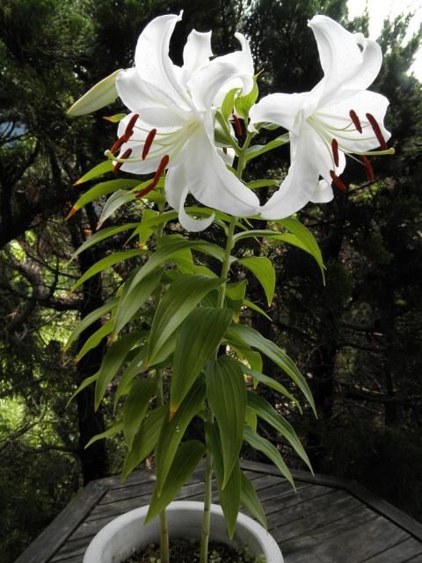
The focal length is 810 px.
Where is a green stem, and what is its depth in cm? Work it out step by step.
Location: (210, 415)
Endpoints: (200, 559), (249, 134)
Apparent span = √((249 − 200)² + (559 − 134)²) = 428 px
Actual span ≈ 57.4 cm
Depth = focal length × actual span / apparent span = 810 × 57.4 / 428 = 108.6 cm
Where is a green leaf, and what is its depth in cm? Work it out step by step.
Location: (228, 408)
Endpoints: (224, 355), (226, 484)
Apparent span = √((226 − 224)² + (484 − 355)²) = 129 px
Actual span ≈ 15.0 cm
Depth = focal length × actual span / apparent span = 810 × 15.0 / 129 = 94.2 cm
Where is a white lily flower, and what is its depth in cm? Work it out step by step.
Location: (180, 121)
Endpoints: (156, 18), (205, 227)
Apparent span = √((205 − 156)² + (227 − 18)²) = 215 px
Actual span ≈ 22.3 cm
Depth = focal length × actual span / apparent span = 810 × 22.3 / 215 = 84.0 cm
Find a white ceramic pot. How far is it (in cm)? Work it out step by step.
Location: (178, 527)
Endpoints: (92, 539), (265, 530)
Apparent span = √((265 − 92)² + (539 − 530)²) = 173 px
Actual span ≈ 24.5 cm
Depth = focal length × actual span / apparent span = 810 × 24.5 / 173 = 114.7 cm
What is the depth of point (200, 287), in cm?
94.6
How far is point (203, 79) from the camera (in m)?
0.793
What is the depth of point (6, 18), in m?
1.500
